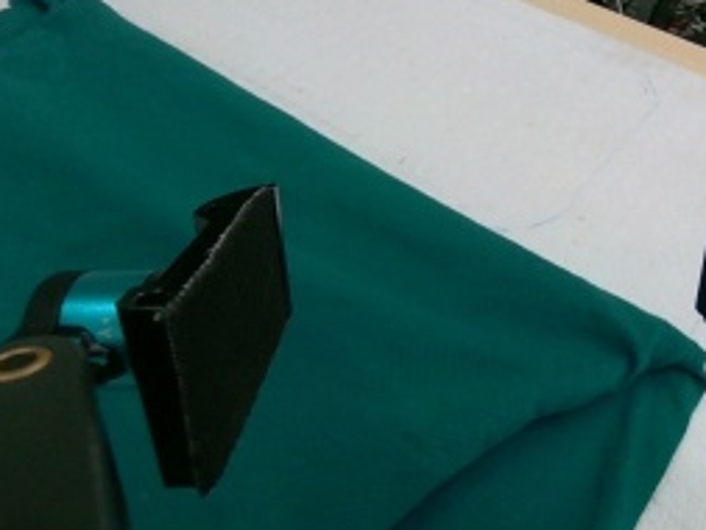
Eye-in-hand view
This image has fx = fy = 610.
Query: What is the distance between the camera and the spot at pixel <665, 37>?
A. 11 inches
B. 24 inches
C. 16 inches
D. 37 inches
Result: C
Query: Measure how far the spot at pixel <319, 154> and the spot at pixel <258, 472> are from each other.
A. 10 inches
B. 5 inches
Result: B
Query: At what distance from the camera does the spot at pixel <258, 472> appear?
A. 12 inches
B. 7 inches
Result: B
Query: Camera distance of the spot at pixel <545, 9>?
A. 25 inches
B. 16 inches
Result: B
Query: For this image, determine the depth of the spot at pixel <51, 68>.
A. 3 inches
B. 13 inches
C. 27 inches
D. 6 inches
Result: B
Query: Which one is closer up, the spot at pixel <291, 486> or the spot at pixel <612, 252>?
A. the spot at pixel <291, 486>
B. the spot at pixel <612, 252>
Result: A
